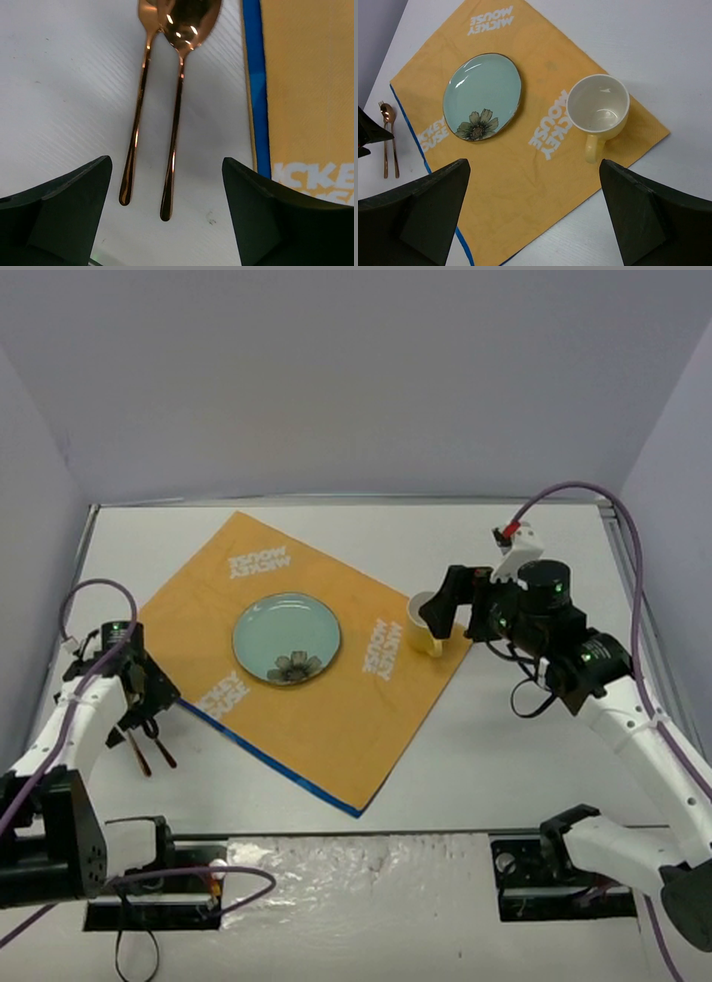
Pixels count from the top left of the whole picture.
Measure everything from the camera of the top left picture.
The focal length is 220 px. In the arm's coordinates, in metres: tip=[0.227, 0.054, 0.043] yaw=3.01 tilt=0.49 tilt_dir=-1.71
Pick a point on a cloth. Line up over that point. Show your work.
Cloth: pixel (309, 84)
Spot straight below the gripper: (168, 142)
Error right in the image ~ 0.102 m
Error up in the image ~ 0.049 m
Image right, in the arm's axes = (cos(yaw), sin(yaw)) = (cos(3.01), sin(3.01)) = (-0.991, 0.131)
Image up, in the arm's axes = (-sin(yaw), cos(yaw)) = (-0.131, -0.991)
Move = error right * image right + error up * image up = 0.102 * (-0.991, 0.131) + 0.049 * (-0.131, -0.991) = (-0.108, -0.035) m
New position = tip + move = (0.227, 0.054) + (-0.108, -0.035) = (0.119, 0.019) m
Length of the move = sqrt((-0.108)**2 + (-0.035)**2) = 0.114 m
Lined up already (within 0.02 m)? 0.114 >= 0.02, so no
